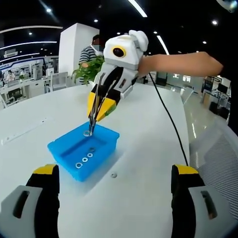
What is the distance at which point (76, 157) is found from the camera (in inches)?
10.14

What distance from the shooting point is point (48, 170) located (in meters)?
0.075

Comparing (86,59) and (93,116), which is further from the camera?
(86,59)

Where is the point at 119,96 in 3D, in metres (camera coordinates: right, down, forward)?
(0.001, -0.044, 0.195)

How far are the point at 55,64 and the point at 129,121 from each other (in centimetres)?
618.4

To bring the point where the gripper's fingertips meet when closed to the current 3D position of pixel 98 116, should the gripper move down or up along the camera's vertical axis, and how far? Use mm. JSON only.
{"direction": "up", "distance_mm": 63}

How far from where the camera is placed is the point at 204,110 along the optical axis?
3.516 meters

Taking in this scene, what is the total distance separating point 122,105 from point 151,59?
432mm

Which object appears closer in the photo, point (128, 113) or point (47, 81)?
point (128, 113)

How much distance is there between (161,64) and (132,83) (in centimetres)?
12.0

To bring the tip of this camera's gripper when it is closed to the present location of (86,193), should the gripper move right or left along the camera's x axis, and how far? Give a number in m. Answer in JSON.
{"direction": "left", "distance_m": 0.066}

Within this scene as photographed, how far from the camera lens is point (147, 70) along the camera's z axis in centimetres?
24.2

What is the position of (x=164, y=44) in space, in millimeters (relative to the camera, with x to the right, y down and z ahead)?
(2066, -3296, 3487)

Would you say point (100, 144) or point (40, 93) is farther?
point (40, 93)

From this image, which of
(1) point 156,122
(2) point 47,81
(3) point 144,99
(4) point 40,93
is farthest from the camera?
(2) point 47,81

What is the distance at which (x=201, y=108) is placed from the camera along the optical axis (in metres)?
3.643

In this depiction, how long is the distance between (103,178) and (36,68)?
11.235ft

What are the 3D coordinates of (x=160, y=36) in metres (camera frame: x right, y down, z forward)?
(1.662, -3.215, 2.904)

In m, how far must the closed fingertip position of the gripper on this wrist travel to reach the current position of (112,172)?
0.139

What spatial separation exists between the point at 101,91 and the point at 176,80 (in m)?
6.095

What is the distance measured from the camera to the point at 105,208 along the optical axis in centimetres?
14.8

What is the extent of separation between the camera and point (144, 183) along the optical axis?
0.685ft

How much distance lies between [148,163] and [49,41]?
5.858 m

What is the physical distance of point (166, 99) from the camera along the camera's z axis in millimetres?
927

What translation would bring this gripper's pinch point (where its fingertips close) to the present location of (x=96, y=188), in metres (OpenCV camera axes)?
(-0.046, 0.092, 0.073)

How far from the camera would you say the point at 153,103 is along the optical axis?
773mm

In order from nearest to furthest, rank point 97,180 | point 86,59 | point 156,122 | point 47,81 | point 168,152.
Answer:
1. point 97,180
2. point 168,152
3. point 156,122
4. point 86,59
5. point 47,81
